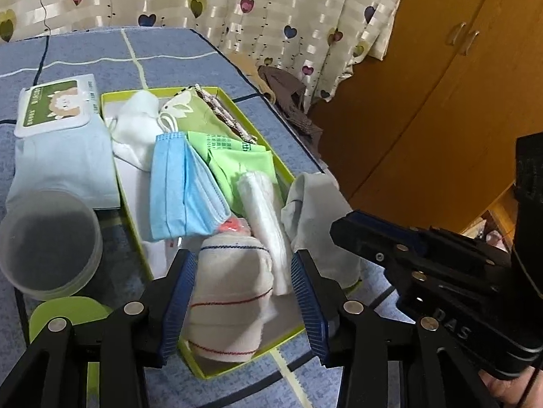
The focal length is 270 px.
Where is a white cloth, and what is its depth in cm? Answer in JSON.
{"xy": [260, 198], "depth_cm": 20.5}
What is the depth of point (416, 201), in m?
0.813
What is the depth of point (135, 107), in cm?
22.9
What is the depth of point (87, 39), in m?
0.396
